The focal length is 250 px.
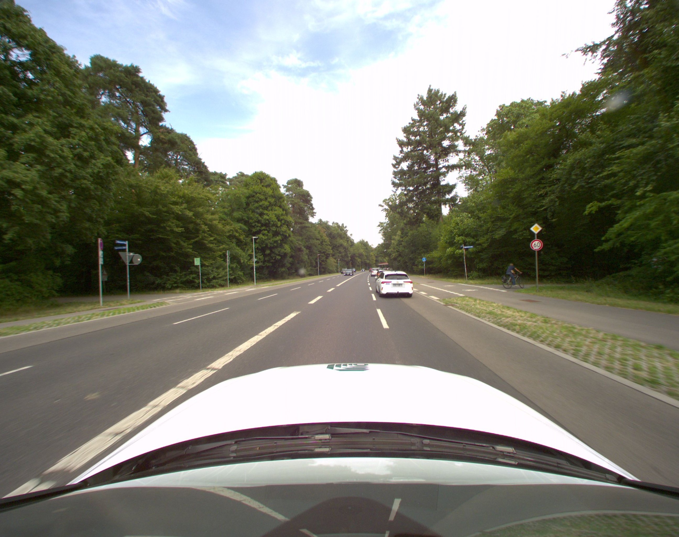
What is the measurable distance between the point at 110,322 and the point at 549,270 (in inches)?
1162

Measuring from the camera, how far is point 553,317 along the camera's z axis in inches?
296

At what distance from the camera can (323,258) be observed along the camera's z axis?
7218 centimetres

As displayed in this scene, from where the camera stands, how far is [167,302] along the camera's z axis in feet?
42.6

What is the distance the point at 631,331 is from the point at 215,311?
12029 millimetres

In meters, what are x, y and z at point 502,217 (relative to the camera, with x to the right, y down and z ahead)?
(14.39, -4.42, 23.06)

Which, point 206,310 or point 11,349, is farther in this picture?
point 206,310

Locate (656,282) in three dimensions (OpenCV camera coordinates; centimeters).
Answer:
(1279, 61, 1040)

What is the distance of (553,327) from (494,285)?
13.9 m

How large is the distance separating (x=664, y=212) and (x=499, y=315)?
6.99 meters

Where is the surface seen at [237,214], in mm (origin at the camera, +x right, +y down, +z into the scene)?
(-13462, -6540, 32160)

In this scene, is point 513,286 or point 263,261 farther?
point 263,261

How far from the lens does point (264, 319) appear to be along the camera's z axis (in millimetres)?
7808

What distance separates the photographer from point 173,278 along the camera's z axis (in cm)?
2246

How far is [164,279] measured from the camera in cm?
2272

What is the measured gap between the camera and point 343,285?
923 inches

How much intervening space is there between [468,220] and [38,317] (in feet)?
97.0

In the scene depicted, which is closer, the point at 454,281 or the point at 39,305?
the point at 39,305

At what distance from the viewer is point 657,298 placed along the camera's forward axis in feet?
29.2

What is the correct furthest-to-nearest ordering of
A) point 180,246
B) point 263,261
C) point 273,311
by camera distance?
point 263,261, point 180,246, point 273,311

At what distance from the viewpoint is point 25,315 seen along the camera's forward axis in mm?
10853

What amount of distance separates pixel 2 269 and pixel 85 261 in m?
12.6

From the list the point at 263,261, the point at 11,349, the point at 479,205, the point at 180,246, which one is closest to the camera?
the point at 11,349
